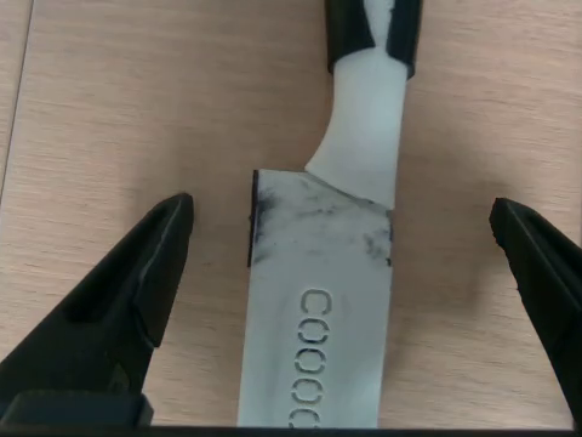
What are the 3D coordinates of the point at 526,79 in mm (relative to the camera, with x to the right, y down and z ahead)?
(93, -55, 149)

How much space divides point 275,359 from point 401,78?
10.2cm

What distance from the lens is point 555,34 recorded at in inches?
5.79

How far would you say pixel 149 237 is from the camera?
106 mm

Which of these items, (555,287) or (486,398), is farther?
(486,398)

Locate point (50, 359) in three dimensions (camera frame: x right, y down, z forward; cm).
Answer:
(-4.2, 2.5, 7.2)

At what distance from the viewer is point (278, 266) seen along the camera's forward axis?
127 millimetres

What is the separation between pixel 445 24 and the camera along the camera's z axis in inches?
5.92

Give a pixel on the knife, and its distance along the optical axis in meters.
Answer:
[320,317], 0.126 meters

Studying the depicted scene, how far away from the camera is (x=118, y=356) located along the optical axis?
82mm

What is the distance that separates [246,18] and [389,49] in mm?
59

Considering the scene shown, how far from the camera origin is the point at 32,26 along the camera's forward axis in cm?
15.5

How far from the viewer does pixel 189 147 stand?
0.154m

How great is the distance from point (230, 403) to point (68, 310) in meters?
0.087

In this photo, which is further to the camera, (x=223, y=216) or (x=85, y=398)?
(x=223, y=216)

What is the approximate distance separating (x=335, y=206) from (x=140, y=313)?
0.216 feet

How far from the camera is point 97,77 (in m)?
0.154

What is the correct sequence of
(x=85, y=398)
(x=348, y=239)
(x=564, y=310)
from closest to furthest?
(x=85, y=398) < (x=564, y=310) < (x=348, y=239)
